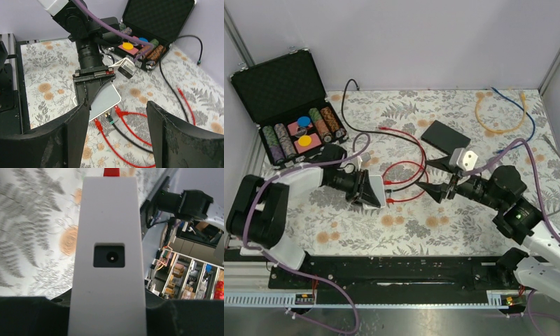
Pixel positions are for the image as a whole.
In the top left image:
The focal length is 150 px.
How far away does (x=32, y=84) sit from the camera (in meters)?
0.507

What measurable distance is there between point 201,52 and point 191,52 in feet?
0.177

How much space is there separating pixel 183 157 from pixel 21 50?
692 millimetres

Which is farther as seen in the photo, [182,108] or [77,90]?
[182,108]

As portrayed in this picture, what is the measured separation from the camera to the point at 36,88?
49.9 cm

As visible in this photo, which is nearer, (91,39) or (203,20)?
(91,39)

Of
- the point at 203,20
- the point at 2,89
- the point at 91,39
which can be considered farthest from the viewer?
the point at 203,20

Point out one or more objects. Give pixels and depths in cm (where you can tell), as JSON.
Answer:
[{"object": "green band", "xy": [111, 122]}, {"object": "switch", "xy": [106, 98], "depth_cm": 35.6}]

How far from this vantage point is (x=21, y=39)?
2.328ft

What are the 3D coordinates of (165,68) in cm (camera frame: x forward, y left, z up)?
(64.4, -23.2, 6.9)

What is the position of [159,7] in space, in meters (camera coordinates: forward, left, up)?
(0.689, -0.221, 0.351)

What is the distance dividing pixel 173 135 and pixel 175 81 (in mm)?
570

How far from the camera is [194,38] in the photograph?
26.60 inches

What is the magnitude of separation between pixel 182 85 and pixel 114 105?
1.170ft

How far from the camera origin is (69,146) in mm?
91

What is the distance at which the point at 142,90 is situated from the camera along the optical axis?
0.544 m

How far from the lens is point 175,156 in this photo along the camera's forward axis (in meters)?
0.072

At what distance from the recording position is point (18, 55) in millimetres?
597
